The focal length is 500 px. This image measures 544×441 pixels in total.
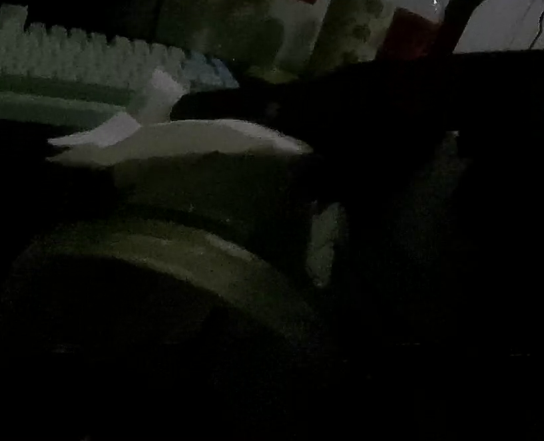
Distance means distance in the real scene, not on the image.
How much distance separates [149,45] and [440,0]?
1.431ft

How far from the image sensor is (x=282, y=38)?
2.398ft

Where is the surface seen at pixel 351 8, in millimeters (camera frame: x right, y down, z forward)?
(101, -272, 588)

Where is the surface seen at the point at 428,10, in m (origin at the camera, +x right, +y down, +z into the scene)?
(0.221, -0.298, 0.631)

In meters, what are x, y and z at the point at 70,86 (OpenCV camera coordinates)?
(-0.141, -0.092, 0.314)

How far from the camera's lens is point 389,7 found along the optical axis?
594 mm

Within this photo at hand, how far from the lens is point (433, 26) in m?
0.64

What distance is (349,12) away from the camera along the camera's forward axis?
0.59 metres

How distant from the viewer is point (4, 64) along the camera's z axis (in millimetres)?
292

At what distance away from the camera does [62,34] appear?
1.204ft

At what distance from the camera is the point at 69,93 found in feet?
1.01

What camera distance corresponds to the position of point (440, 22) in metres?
0.64

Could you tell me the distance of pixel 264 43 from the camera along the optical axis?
71.8 centimetres
